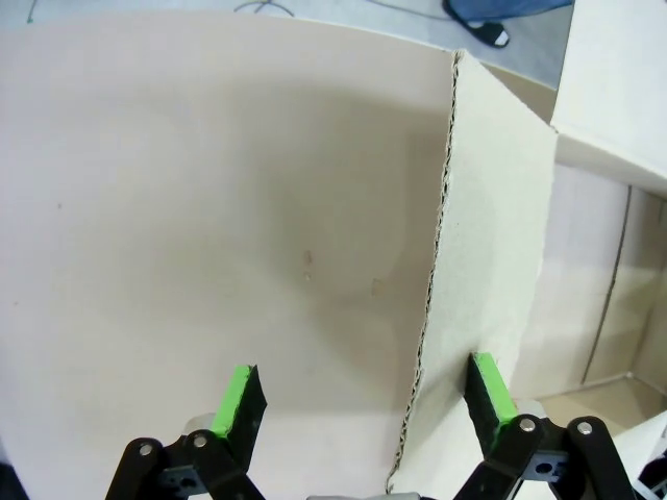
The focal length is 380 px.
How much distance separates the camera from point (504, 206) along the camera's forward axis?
13.0 centimetres

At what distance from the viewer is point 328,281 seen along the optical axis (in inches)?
10.89

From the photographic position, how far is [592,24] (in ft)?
0.498

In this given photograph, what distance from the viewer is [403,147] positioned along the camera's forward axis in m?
0.265

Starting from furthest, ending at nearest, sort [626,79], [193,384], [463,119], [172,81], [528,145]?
[193,384], [172,81], [626,79], [528,145], [463,119]

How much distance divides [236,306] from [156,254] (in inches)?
2.70

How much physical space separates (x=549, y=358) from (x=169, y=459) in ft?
1.224

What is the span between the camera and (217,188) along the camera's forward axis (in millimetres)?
246

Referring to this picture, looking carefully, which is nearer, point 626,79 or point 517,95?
point 626,79

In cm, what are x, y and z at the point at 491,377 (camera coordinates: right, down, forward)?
(5.5, 4.2, 11.9)

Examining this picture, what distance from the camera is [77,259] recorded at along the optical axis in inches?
9.28

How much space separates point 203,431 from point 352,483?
0.973 feet

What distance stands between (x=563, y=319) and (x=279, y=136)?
1.042 feet

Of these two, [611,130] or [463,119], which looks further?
[611,130]

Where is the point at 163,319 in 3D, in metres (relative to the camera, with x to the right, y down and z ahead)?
(-0.126, 0.047, 0.258)

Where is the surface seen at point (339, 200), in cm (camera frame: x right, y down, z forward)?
(0.4, -3.9, 26.5)

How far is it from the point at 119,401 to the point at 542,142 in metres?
0.345

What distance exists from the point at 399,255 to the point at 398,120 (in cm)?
10.1

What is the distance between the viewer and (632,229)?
1.084 ft

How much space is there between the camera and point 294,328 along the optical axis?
0.280 m

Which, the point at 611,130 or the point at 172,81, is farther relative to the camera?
the point at 172,81

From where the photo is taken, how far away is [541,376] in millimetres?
343

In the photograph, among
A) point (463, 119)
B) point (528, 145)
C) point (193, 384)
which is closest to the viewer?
point (463, 119)
